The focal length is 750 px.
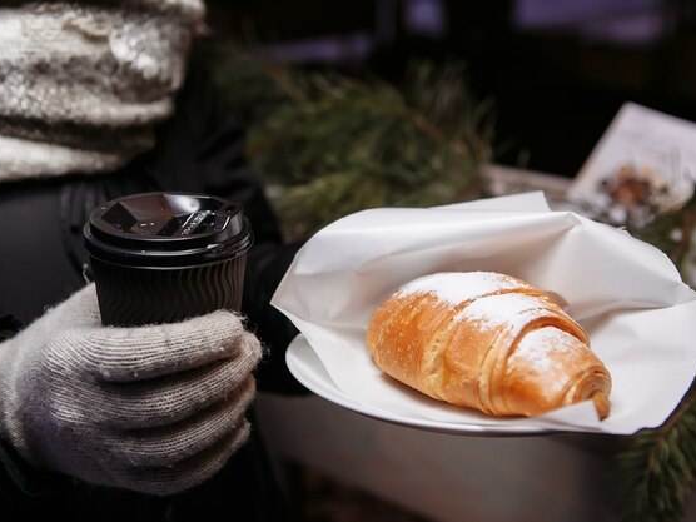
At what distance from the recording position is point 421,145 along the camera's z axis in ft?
3.36

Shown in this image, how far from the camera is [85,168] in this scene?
29.0 inches

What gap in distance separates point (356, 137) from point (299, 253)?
0.45 metres

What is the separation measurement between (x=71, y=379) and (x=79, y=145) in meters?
0.31

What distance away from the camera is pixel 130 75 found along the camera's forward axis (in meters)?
0.72

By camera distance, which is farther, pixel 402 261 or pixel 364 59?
pixel 364 59

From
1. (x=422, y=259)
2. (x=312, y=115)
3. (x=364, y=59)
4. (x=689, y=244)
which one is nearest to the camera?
(x=422, y=259)

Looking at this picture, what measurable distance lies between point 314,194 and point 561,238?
1.26 ft

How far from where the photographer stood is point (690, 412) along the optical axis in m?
0.62

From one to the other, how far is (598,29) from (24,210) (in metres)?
1.61

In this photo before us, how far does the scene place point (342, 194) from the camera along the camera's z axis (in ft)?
2.98

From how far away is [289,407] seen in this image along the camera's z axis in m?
1.07

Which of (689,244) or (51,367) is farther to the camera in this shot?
(689,244)

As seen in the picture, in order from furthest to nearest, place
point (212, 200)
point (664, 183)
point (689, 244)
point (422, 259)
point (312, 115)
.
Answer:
point (312, 115), point (664, 183), point (689, 244), point (422, 259), point (212, 200)

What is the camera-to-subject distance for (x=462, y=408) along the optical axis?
21.6 inches

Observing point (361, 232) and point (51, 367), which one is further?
point (361, 232)

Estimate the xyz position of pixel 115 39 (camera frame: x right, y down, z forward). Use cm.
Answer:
(-22, -21, 71)

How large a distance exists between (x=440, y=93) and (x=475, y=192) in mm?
237

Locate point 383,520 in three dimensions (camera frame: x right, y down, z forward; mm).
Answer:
(56, 407, 1178)

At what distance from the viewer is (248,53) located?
130 cm

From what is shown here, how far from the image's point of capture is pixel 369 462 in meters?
0.99

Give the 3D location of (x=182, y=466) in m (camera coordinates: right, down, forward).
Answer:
(-0.12, 0.15, 0.54)

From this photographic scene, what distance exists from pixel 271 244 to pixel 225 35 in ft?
2.42
